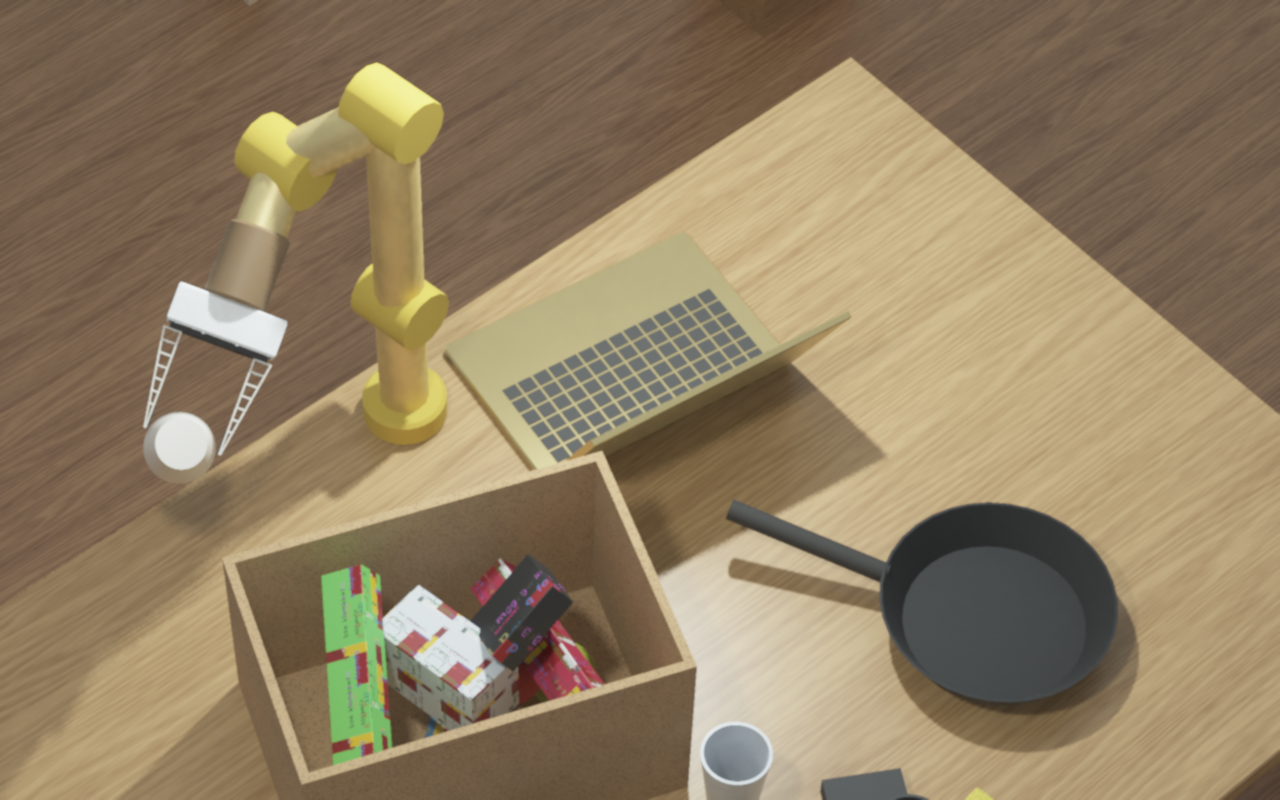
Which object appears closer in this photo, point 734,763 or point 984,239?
point 734,763

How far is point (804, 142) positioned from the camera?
377.0cm

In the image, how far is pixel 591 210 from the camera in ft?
15.403

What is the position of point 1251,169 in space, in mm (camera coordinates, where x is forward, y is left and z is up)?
(4773, -873, 329)

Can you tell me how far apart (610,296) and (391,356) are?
309 millimetres

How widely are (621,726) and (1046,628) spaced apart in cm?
50.4

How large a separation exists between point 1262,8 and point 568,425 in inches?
73.53

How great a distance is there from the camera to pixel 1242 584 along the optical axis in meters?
3.424

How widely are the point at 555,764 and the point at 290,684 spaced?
1.081ft

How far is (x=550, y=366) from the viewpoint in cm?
355.3

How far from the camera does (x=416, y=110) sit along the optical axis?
311.0 cm

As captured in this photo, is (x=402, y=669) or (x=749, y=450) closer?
(x=402, y=669)

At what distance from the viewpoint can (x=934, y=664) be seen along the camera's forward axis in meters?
3.352

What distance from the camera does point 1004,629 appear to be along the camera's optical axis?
133.02 inches

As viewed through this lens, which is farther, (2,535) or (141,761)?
(2,535)

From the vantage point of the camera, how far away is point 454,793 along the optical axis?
3112 millimetres

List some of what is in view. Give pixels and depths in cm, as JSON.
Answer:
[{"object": "box", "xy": [444, 663], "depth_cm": 313.9}]

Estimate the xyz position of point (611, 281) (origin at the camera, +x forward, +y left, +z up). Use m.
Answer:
(3.626, 0.031, 0.129)
